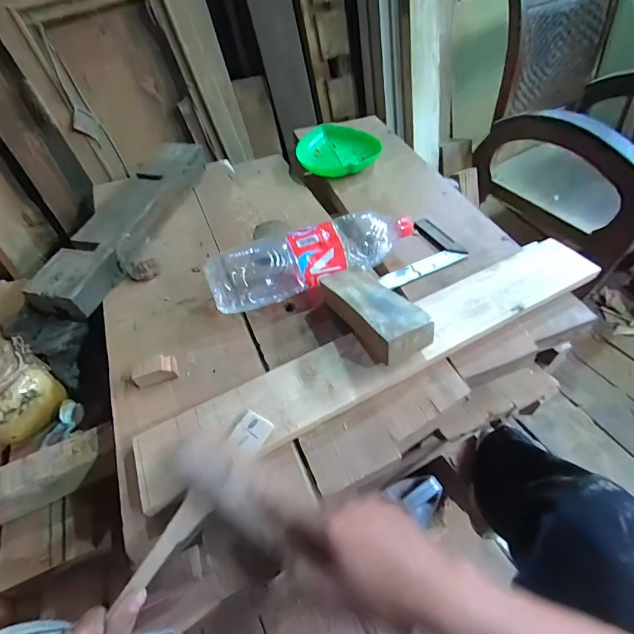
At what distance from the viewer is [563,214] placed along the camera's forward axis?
3.601ft

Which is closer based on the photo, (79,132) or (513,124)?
(79,132)

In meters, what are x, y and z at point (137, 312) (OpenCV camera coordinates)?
(-0.270, -0.007, 0.550)

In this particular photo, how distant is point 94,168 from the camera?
798 mm

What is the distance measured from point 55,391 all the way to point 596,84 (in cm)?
280.3

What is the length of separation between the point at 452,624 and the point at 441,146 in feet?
3.987

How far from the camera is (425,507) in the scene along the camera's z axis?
753 millimetres

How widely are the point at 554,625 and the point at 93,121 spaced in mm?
1016

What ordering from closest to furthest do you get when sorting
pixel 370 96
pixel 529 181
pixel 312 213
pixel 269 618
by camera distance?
pixel 312 213
pixel 269 618
pixel 370 96
pixel 529 181

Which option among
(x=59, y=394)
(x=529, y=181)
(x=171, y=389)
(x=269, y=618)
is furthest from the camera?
(x=529, y=181)

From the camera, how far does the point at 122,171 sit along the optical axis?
83.0 centimetres

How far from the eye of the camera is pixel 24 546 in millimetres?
444

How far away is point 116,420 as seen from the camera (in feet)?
1.444

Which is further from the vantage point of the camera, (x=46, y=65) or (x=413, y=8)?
(x=413, y=8)

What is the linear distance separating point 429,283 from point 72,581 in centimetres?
63.0

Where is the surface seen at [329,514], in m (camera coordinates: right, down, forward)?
(0.010, 0.159, 0.295)

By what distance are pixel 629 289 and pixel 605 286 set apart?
0.082m

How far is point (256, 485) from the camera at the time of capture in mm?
336

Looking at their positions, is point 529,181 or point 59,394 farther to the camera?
point 529,181

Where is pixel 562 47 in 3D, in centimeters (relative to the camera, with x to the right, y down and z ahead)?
(76.8, -84.3, 114.7)

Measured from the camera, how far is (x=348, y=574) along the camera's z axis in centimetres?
26.5

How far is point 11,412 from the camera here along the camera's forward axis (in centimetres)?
49.1

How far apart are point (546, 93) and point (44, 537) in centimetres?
169.1
